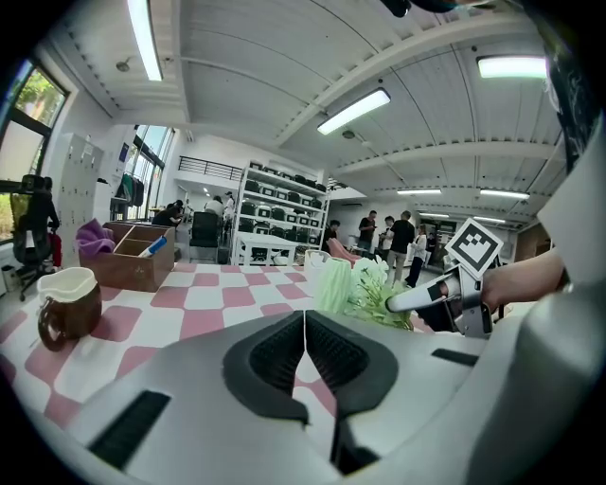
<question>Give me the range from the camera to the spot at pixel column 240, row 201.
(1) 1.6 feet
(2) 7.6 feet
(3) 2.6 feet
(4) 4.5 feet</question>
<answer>2</answer>
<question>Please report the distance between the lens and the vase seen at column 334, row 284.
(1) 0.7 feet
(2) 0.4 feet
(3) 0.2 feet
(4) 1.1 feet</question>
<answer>1</answer>
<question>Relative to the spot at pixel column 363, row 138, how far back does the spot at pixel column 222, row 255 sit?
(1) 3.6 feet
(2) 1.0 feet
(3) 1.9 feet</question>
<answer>3</answer>
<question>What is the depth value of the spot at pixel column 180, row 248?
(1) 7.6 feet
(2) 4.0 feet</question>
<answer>1</answer>
